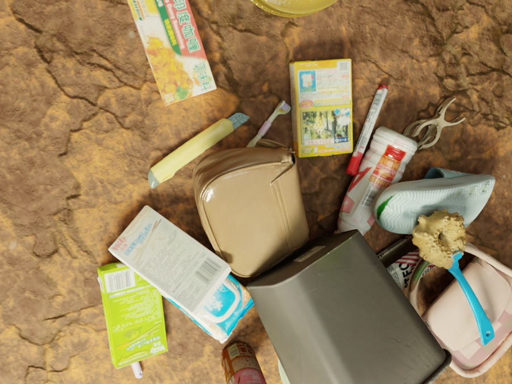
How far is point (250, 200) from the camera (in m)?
0.681
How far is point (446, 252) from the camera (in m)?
0.758
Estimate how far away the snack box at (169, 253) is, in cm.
72.9
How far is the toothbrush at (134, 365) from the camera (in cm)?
79.6
